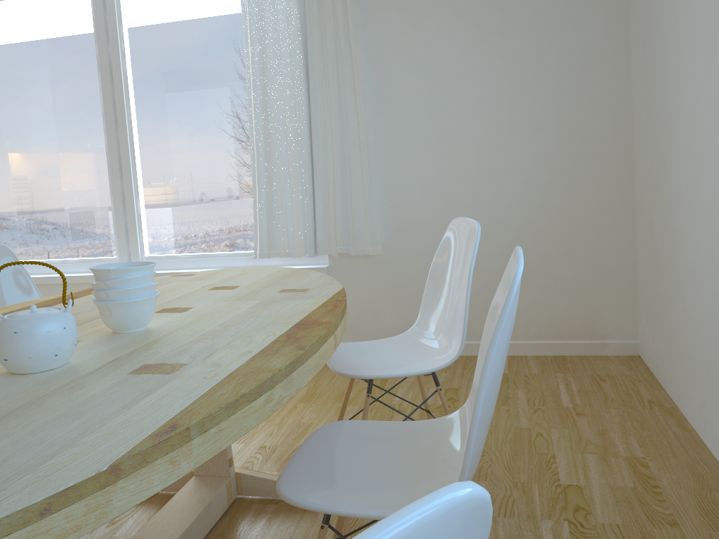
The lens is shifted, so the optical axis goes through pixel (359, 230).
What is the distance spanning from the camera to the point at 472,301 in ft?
11.6

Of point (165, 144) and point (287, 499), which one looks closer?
point (287, 499)

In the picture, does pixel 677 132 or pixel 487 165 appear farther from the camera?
pixel 487 165

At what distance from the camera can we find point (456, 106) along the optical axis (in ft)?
11.3

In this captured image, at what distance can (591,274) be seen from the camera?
3370 millimetres

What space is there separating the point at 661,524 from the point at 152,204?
130 inches

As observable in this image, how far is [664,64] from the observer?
102 inches

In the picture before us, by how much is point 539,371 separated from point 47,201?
332 centimetres

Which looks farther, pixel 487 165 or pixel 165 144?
pixel 165 144

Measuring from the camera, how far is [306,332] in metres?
1.35

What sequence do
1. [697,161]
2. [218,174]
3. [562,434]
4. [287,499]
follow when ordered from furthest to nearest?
[218,174] > [562,434] > [697,161] > [287,499]

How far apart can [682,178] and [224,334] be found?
74.8 inches

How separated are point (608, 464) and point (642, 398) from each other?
2.25 ft

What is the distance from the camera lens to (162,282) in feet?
7.33

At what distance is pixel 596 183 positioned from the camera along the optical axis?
3320mm

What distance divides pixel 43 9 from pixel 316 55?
194 cm

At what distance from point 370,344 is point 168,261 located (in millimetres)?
2214

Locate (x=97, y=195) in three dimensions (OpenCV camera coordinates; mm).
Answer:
(-1724, -230, 4095)

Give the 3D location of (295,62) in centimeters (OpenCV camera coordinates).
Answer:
(-36, -95, 353)

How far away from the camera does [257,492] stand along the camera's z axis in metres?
2.08

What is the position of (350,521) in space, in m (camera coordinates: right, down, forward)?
(-0.03, 0.90, 1.92)

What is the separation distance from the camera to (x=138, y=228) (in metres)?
4.04

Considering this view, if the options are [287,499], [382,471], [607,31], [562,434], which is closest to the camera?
[287,499]
